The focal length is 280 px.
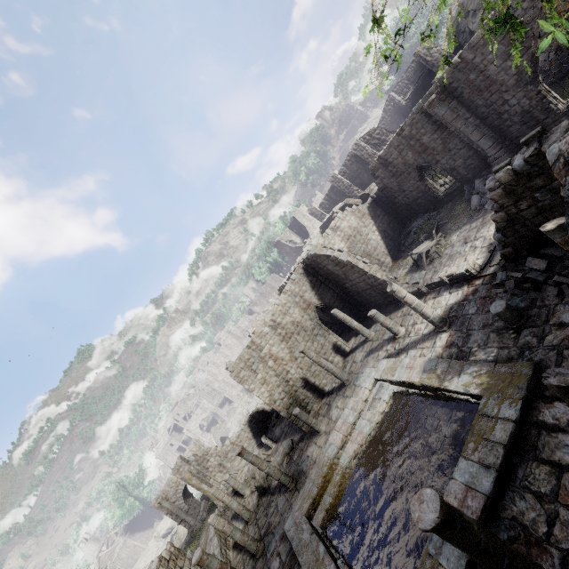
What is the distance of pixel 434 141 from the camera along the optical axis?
19281mm

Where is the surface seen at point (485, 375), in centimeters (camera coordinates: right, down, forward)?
(679, 307, 959)

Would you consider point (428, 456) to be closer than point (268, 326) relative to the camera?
Yes

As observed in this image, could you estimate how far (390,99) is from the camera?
35812 mm

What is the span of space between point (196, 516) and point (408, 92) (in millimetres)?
57260

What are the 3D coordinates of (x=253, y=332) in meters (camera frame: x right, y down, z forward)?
(-3.25, 5.03, 30.11)

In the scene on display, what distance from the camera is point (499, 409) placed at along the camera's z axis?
8461mm

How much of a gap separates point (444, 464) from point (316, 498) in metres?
7.29

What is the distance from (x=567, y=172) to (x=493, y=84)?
16.2 m

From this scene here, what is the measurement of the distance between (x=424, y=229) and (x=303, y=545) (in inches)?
837

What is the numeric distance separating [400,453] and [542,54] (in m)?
25.1

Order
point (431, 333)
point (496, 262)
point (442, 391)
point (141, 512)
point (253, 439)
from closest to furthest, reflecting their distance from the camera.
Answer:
point (442, 391) → point (496, 262) → point (431, 333) → point (253, 439) → point (141, 512)

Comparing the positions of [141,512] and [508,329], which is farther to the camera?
[141,512]

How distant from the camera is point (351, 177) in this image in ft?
111

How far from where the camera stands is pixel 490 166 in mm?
18656

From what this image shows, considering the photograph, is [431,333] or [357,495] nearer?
[357,495]

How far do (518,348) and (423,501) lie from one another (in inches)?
301

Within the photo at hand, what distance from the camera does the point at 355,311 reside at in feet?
76.5

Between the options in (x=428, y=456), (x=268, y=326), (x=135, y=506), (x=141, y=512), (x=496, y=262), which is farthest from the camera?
(x=141, y=512)

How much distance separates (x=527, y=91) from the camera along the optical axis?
48.1 ft

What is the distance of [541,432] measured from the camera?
24.5 ft

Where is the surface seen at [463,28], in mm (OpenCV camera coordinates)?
(17179, -24596, 27281)

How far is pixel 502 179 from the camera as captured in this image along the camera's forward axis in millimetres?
9273
